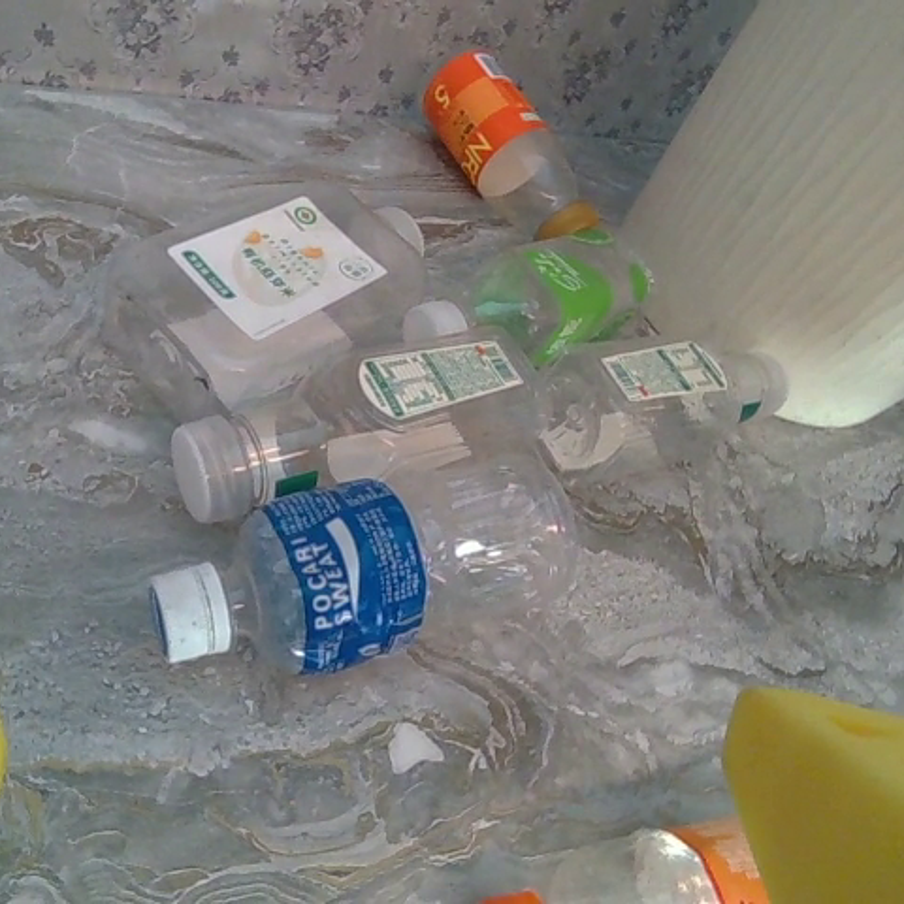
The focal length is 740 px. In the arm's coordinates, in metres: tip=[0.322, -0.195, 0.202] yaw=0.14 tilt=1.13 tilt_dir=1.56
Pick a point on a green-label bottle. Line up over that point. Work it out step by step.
Green-label bottle: at (560, 294)
Spot straight below the gripper: (190, 902)
Offset right in the picture ≈ 0.141 m
Offset up in the picture ≈ 0.265 m
Picture right, in the arm's axes = (cos(yaw), sin(yaw)) = (cos(0.14), sin(0.14)) = (0.990, 0.140)
Picture up, in the arm's axes = (-sin(yaw), cos(yaw)) = (-0.140, 0.990)
Move = offset right × picture right + offset up × picture up = 0.141 × (0.990, 0.140) + 0.265 × (-0.140, 0.990) = (0.102, 0.282) m
New position = tip + move = (0.322, -0.195) + (0.102, 0.282) = (0.424, 0.087) m
Length of the move = √(0.102² + 0.282²) = 0.300 m
Lined up before moving (within 0.02 m)? 0.300 ≥ 0.02, so no
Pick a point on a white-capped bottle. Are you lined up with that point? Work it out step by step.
White-capped bottle: at (307, 443)
Spot straight below the gripper: (190, 902)
Offset right in the picture ≈ 0.018 m
Offset up in the picture ≈ 0.152 m
Picture right, in the arm's axes = (cos(yaw), sin(yaw)) = (cos(0.14), sin(0.14)) = (0.990, 0.140)
Picture up, in the arm's axes = (-sin(yaw), cos(yaw)) = (-0.140, 0.990)
Move = offset right × picture right + offset up × picture up = 0.018 × (0.990, 0.140) + 0.152 × (-0.140, 0.990) = (-0.003, 0.153) m
New position = tip + move = (0.322, -0.195) + (-0.003, 0.153) = (0.319, -0.042) m
Length of the move = √((-0.003)² + 0.153²) = 0.153 m
Lined up (within 0.02 m)? 0.153 ≥ 0.02, so no
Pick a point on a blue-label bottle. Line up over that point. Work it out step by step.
Blue-label bottle: at (343, 573)
Spot straight below the gripper: (190, 902)
Offset right in the picture ≈ 0.031 m
Offset up in the picture ≈ 0.090 m
Picture right, in the arm's axes = (cos(yaw), sin(yaw)) = (cos(0.14), sin(0.14)) = (0.990, 0.140)
Picture up, in the arm's axes = (-sin(yaw), cos(yaw)) = (-0.140, 0.990)
Move = offset right × picture right + offset up × picture up = 0.031 × (0.990, 0.140) + 0.090 × (-0.140, 0.990) = (0.018, 0.093) m
New position = tip + move = (0.322, -0.195) + (0.018, 0.093) = (0.340, -0.102) m
Length of the move = √(0.018² + 0.093²) = 0.095 m
Lined up before moving (within 0.02 m)? 0.095 ≥ 0.02, so no
